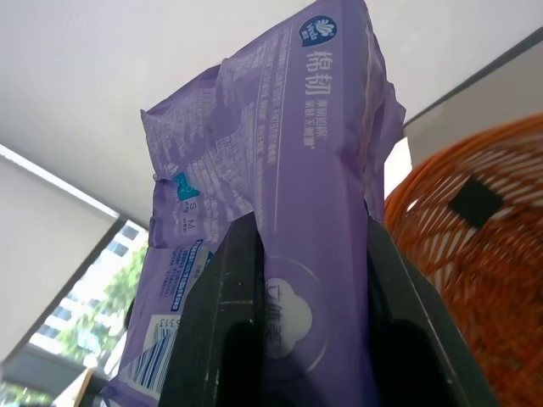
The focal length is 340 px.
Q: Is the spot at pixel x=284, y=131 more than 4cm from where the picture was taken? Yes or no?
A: yes
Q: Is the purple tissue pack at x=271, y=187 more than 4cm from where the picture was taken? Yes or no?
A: yes
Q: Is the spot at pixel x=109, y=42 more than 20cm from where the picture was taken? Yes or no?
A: yes
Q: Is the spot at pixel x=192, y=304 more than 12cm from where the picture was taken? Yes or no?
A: no
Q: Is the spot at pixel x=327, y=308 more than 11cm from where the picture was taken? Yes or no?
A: no
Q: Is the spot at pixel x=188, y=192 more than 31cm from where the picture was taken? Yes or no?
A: no
